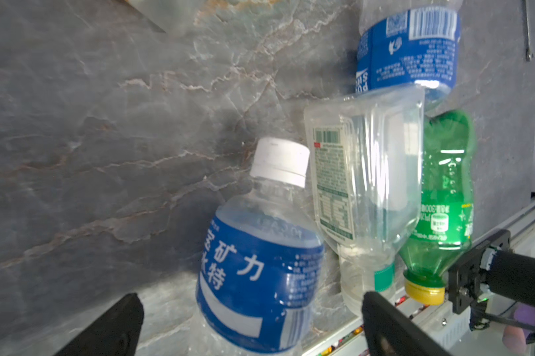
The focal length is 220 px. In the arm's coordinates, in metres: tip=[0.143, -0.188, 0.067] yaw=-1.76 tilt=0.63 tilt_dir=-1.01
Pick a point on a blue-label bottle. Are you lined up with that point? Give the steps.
Blue-label bottle: at (259, 276)
Going straight down, the gripper lands at: (243, 307)
Gap right in the image ≈ 0.007 m
Gap up in the image ≈ 0.012 m
Image right, in the arm's axes = (cos(yaw), sin(yaw)) = (cos(-1.76), sin(-1.76)) = (-0.188, -0.982)
Image up, in the arm's axes = (-sin(yaw), cos(yaw)) = (0.982, -0.188)
Move = gap right × image right + gap up × image up = 0.007 × (-0.188, -0.982) + 0.012 × (0.982, -0.188) = (0.010, -0.009) m
Goal = tip + move = (0.143, -0.188) + (0.010, -0.009) = (0.153, -0.197) m
Distance to move = √(0.010² + (-0.009)²) = 0.013 m
Lined up (within 0.02 m)? 0.013 < 0.02, so yes
